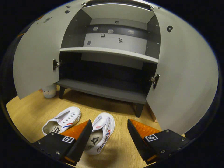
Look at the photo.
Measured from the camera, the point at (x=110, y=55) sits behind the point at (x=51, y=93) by 209 mm.
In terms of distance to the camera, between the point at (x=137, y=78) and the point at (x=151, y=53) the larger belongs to the point at (x=137, y=78).
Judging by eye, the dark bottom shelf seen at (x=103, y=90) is 372 mm from the camera.
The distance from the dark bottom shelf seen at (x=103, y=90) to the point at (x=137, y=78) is 340 mm.
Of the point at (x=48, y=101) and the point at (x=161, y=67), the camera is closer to the point at (x=161, y=67).
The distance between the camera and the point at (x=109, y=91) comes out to 360 mm.
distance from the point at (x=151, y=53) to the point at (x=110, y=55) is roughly 305 mm
